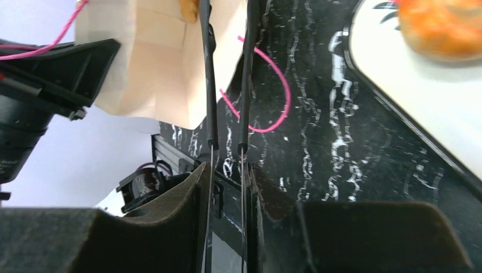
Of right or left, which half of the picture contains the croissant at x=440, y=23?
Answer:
right
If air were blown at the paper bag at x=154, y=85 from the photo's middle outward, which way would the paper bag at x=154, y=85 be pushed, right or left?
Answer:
left
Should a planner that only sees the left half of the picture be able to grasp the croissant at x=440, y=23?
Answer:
no
